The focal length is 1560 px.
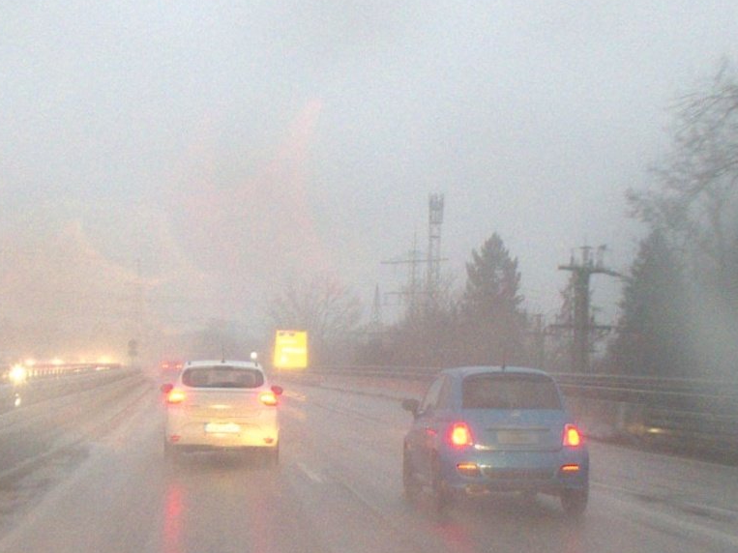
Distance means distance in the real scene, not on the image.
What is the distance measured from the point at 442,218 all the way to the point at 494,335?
1237mm

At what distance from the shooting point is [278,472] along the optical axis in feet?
71.7

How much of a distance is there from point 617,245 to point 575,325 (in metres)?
0.92

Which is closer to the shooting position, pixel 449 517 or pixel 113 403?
pixel 449 517

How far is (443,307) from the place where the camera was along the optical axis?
15552mm

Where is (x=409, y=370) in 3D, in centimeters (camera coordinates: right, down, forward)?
(40, 89, 1553)

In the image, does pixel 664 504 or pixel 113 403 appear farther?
pixel 113 403

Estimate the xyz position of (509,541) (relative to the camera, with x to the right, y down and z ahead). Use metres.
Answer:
(1.38, 2.49, 15.40)

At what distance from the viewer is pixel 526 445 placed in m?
15.5

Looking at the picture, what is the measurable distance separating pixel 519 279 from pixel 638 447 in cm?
196

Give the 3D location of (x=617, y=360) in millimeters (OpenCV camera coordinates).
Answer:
(2442, 794, 15623)

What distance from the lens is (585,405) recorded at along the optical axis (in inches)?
614

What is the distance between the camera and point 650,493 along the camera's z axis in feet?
50.8

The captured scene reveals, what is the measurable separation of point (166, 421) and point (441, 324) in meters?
7.33

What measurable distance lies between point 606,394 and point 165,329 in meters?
8.15

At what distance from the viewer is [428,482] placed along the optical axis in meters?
15.5

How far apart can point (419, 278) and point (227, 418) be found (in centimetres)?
696

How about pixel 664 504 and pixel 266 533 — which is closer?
pixel 664 504

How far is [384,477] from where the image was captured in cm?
1549

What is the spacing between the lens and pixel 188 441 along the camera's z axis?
21.8 m

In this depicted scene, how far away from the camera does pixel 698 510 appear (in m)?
15.4
